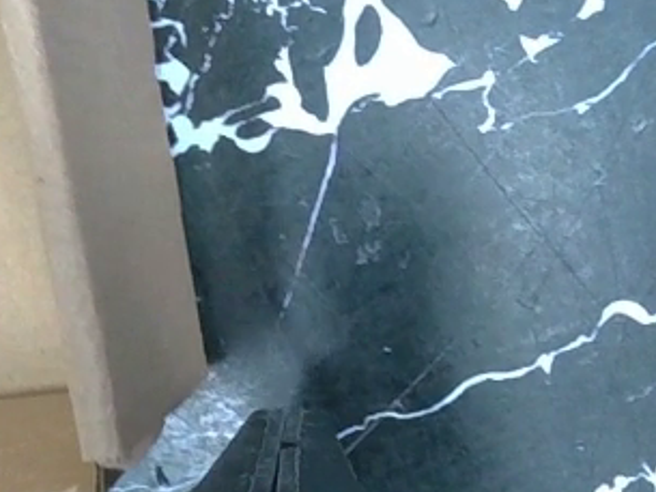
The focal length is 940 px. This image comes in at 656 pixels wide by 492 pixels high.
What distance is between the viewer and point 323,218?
0.166m

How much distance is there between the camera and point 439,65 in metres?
0.164

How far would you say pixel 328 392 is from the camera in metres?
0.168

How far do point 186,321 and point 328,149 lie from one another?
3.9cm

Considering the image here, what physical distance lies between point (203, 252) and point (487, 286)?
5.1 cm

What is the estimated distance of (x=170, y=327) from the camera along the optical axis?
14.8cm

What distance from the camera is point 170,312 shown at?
5.88 inches

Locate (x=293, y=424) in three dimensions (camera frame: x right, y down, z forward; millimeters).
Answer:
(-5, 26, 133)

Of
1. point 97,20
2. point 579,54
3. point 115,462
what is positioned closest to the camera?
point 115,462

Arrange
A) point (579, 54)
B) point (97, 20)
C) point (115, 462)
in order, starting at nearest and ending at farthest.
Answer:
point (115, 462) < point (97, 20) < point (579, 54)

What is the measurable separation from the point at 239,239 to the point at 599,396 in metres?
0.070

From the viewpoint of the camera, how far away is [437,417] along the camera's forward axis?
0.166 m

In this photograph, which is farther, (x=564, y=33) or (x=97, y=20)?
(x=564, y=33)

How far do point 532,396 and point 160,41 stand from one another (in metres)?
0.091

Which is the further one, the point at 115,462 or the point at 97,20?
the point at 97,20

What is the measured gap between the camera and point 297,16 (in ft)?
0.543

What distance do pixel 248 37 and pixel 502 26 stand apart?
0.044 meters

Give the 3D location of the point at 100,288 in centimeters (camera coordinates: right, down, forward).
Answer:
(-2.9, 0.6, 11.9)

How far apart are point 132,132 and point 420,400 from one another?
0.224ft

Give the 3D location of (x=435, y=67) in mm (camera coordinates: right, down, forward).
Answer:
(19, -31, 164)

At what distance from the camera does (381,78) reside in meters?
0.165

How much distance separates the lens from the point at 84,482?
0.122 meters
